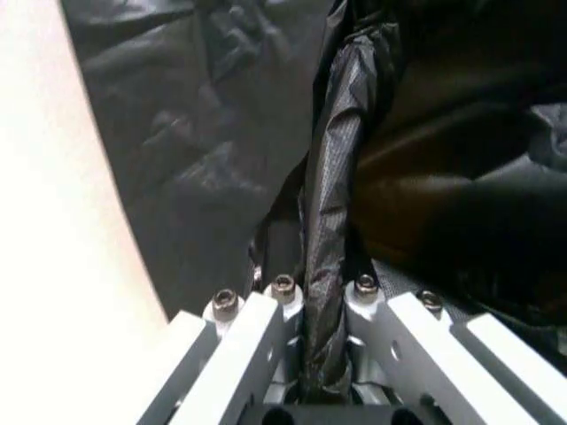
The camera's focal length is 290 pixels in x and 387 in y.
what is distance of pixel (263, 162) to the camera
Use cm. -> I'd estimate 32.2 centimeters.
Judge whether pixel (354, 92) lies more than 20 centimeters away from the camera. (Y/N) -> N.
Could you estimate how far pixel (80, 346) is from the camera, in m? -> Close to 0.250 meters.
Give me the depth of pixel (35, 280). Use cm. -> It's roughly 22.9 centimeters from the lens.
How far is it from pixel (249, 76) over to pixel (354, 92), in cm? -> Estimated: 21.6 centimeters.
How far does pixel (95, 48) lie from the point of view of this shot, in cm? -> Maybe 19.1 centimeters.
